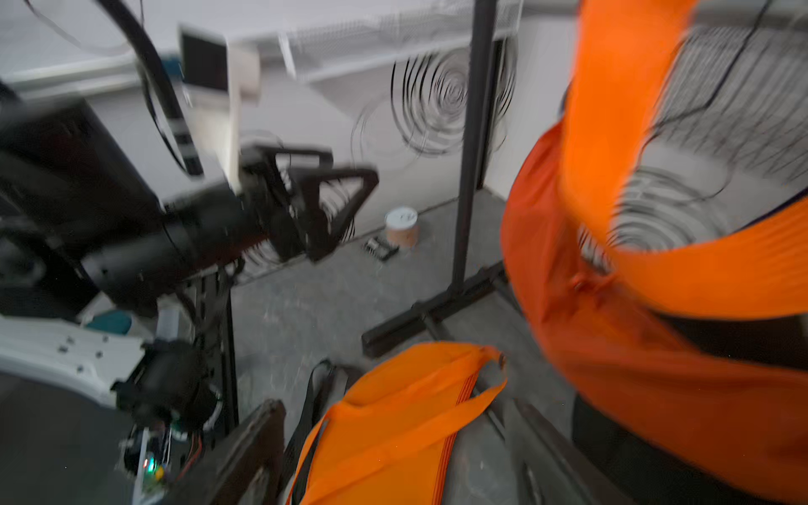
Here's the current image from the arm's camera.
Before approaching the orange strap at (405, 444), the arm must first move 1.1cm to the right and 28.5cm down.
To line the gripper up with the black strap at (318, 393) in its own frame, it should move 12.3cm to the left and 29.3cm down.
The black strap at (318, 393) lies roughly 39.6cm from the fingertips.
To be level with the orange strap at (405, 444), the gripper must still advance 16.1cm.
